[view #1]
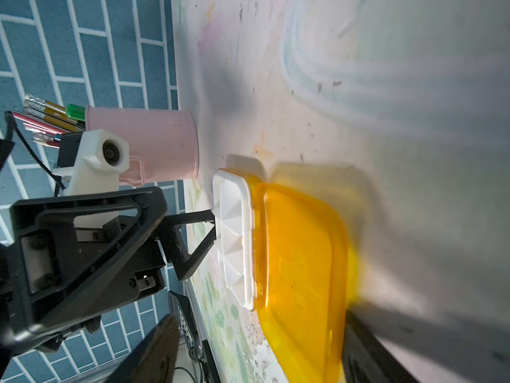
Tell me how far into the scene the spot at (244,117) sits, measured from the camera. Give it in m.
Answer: Approx. 0.153 m.
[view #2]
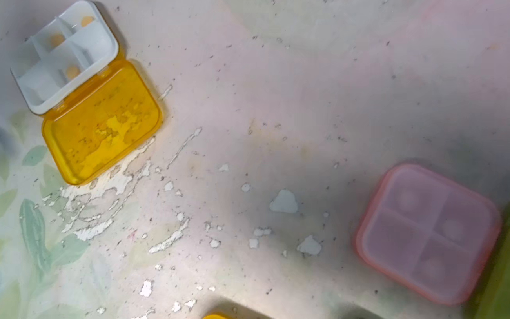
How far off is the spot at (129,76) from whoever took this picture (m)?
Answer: Approx. 0.232 m.
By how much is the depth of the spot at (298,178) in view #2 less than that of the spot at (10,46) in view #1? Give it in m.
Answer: 0.086 m.
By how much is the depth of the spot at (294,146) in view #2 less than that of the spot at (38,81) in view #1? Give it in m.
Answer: 0.105 m.
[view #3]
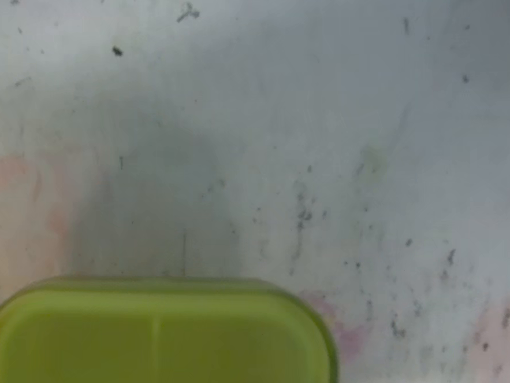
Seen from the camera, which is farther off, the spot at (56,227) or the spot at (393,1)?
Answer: The spot at (393,1).
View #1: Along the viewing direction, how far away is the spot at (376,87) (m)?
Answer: Approx. 0.071 m.
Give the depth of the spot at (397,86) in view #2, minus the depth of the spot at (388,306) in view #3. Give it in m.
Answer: 0.095 m.
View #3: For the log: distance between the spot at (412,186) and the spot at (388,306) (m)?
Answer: Approx. 0.034 m.
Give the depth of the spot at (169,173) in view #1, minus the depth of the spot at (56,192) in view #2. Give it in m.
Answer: 0.068 m.
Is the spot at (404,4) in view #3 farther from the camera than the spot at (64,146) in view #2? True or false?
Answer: False.
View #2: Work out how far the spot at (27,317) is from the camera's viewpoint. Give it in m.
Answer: Approx. 0.191 m.
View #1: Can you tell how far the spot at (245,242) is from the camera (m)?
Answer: Approx. 0.130 m.
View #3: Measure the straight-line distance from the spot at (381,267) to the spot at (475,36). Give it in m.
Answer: Approx. 0.065 m.
